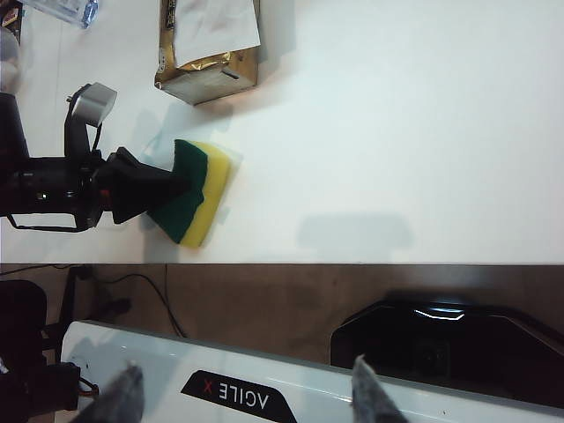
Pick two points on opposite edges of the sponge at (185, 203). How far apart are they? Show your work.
True span ~ 11.1 cm
Edge pixels: (172, 240), (208, 144)
Apparent span = sqrt((208 - 172)**2 + (240 - 144)**2) = 103 px
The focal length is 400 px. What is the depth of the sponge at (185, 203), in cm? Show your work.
Distance = focal length * true span / apparent span = 400 * 11.1 / 103 = 43.1 cm
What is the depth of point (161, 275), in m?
1.599
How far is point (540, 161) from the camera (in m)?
0.250
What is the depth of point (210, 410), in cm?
39.8
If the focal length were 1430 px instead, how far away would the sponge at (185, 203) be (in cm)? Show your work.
Distance = focal length * true span / apparent span = 1430 * 11.1 / 103 = 154.1 cm
